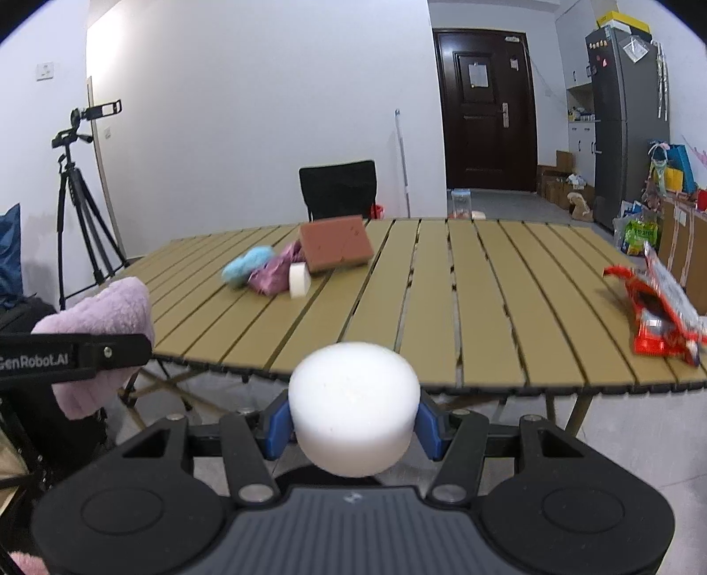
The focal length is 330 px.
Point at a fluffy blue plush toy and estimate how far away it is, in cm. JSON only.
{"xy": [237, 274], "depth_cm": 46.1}
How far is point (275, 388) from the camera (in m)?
1.028
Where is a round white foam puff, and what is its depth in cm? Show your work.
Location: (354, 394)
Endpoints: (288, 396), (414, 421)
Apparent size = √((414 - 288)² + (421 - 396)²) = 128 px
Real size ≈ 4.8 cm
Depth = focal length × real size / apparent size = 330 × 4.8 / 128 = 12.4 cm
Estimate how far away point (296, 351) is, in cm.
32.6
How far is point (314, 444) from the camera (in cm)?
11.3
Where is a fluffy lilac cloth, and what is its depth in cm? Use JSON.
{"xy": [121, 308], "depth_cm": 15.2}
